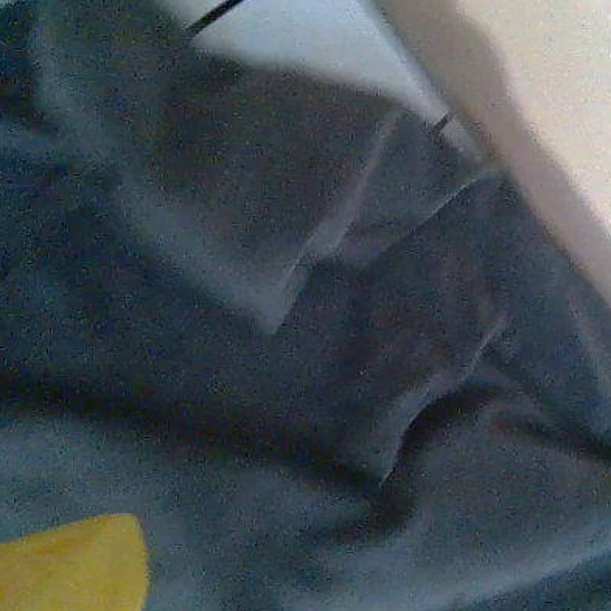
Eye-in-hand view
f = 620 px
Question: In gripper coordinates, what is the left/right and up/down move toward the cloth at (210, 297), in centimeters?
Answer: 6.5 centimeters left, 2.2 centimeters down

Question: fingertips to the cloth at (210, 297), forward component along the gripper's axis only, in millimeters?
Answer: 142 millimeters

